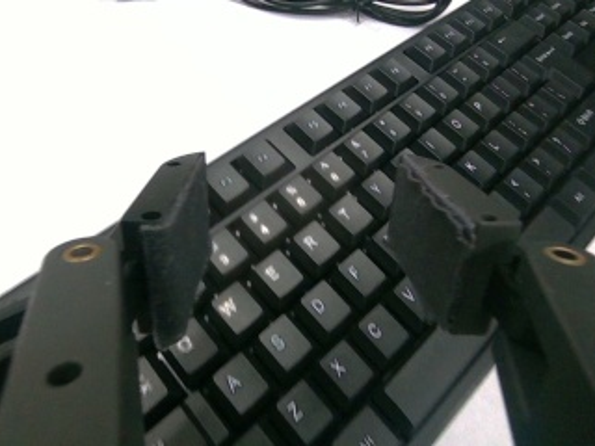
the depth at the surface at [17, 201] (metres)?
0.16 m
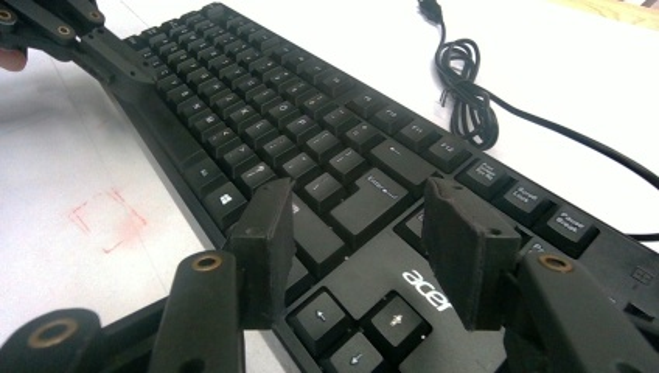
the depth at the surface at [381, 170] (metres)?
0.17 m
